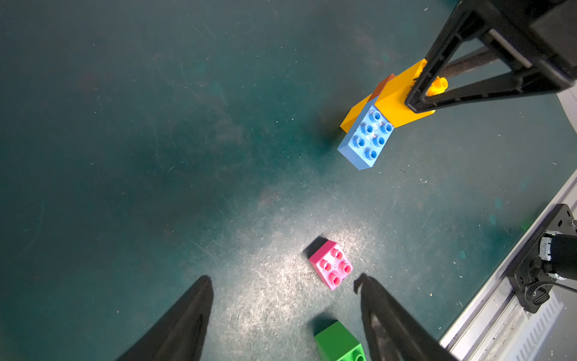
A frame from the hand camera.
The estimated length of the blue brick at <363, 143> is 5 centimeters.
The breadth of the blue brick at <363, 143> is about 3 centimeters.
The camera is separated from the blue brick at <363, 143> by 18 centimeters.
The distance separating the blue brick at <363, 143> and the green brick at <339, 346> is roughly 17 centimeters.
